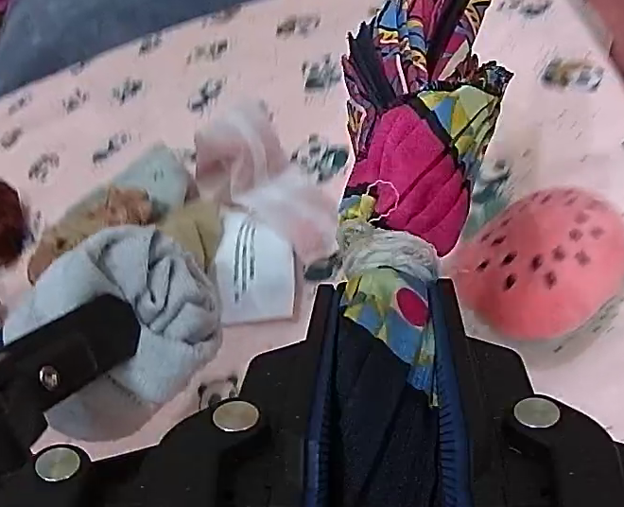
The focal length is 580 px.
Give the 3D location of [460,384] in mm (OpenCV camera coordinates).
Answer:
(23, 21, 90)

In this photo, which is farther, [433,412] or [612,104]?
[612,104]

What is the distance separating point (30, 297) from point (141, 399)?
0.04m

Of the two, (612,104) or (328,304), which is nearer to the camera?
(328,304)

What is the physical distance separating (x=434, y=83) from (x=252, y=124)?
0.548 ft

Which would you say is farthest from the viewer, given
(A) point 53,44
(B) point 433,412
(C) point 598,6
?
(A) point 53,44

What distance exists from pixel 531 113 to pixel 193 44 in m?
0.30

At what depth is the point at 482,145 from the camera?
13.2 cm

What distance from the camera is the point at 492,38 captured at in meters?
0.34

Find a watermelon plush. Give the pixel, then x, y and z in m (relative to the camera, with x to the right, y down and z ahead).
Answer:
(547, 270), at (0.080, 0.008, 0.189)

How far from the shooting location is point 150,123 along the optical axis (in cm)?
40.6

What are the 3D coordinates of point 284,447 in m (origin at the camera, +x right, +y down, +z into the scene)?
(-0.005, 0.029, 0.083)

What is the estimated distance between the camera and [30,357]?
122 mm

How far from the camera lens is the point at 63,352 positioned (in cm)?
13.0

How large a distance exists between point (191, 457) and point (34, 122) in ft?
1.65

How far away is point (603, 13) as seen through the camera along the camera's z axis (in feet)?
1.67

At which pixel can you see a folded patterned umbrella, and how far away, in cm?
(415, 129), 12.5 cm

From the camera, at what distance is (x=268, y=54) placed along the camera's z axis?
0.41 metres

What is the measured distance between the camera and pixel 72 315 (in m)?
0.14
